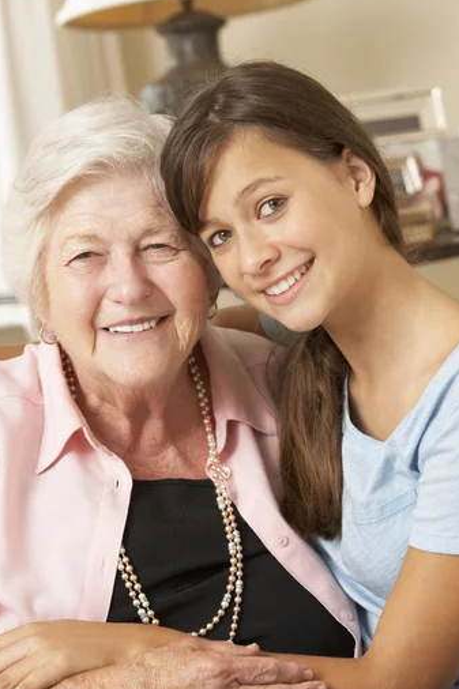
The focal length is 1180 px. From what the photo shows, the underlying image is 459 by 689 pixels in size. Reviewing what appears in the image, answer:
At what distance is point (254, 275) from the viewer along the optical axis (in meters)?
1.47

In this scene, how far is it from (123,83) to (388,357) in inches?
104

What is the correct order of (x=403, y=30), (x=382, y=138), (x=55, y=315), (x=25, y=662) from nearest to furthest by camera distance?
(x=25, y=662)
(x=55, y=315)
(x=382, y=138)
(x=403, y=30)

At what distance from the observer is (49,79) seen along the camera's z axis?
3.46m

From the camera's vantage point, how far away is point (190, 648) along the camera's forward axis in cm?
139

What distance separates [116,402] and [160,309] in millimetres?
161

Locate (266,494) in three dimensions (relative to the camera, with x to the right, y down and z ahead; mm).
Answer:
(51, 210, 1649)

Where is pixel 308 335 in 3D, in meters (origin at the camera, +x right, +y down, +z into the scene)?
(0.11, -0.01, 1.69)

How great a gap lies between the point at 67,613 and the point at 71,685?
15 cm

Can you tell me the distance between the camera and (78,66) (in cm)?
364

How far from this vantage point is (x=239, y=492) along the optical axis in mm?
1652

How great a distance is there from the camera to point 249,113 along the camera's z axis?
1454 millimetres

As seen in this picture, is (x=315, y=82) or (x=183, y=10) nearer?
(x=315, y=82)

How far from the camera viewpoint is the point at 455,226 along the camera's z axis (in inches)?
118

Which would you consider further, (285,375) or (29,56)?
(29,56)

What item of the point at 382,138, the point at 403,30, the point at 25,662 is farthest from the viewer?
the point at 403,30

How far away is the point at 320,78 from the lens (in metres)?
3.97

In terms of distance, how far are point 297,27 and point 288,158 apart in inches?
105

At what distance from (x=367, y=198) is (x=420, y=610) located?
52 centimetres

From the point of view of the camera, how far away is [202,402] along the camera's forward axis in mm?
1760

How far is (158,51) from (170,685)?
9.91ft

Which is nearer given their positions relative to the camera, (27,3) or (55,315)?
(55,315)

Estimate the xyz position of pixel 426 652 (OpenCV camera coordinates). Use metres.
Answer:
(0.22, 0.35, 1.34)
